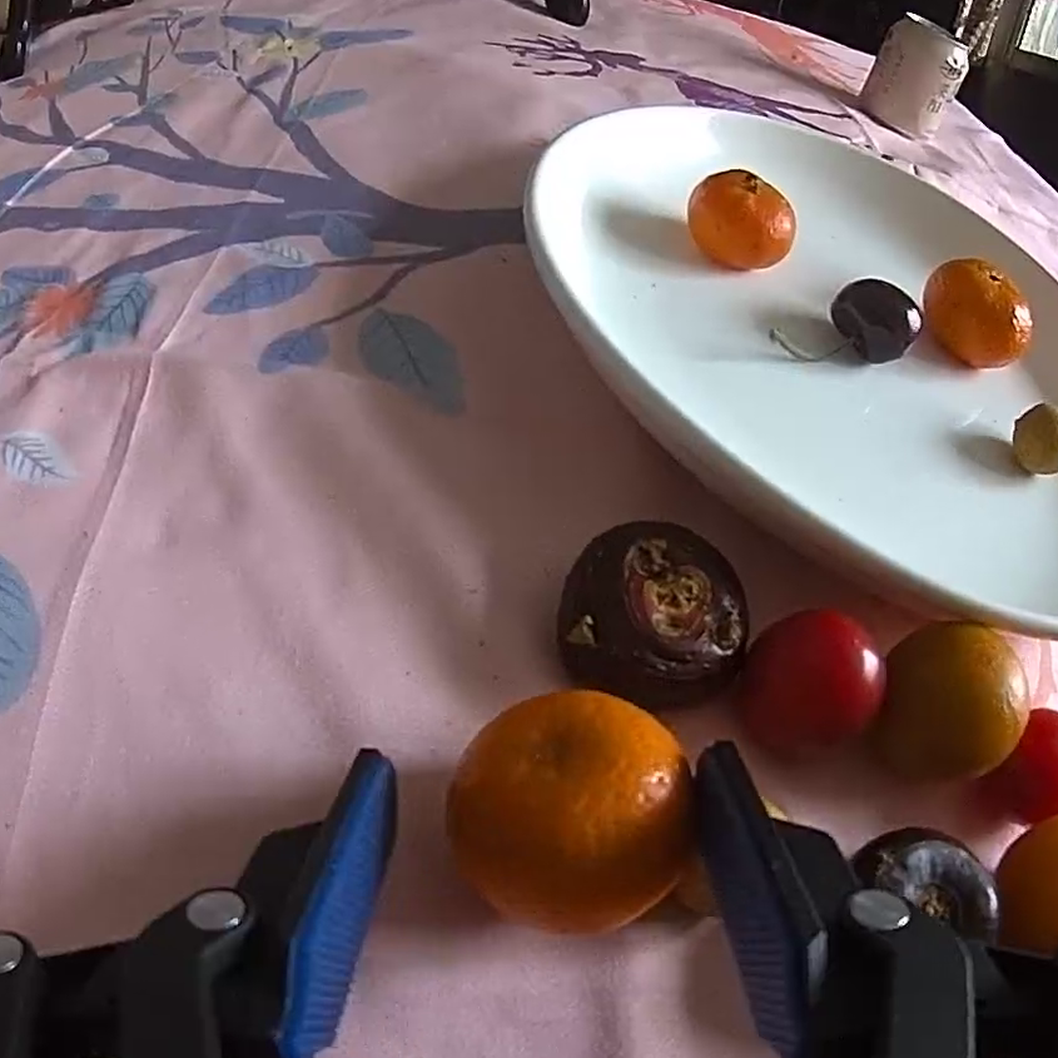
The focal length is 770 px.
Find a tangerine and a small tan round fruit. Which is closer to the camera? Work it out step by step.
Tangerine: pixel (570, 794), depth: about 10.7 cm
Small tan round fruit: pixel (1042, 438), depth: about 21.3 cm
Comparison: 10.7 < 21.3
Closer: tangerine
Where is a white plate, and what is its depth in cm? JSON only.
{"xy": [889, 472], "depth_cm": 20.7}
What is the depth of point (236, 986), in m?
0.068
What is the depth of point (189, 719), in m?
0.133
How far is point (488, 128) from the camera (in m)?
0.284
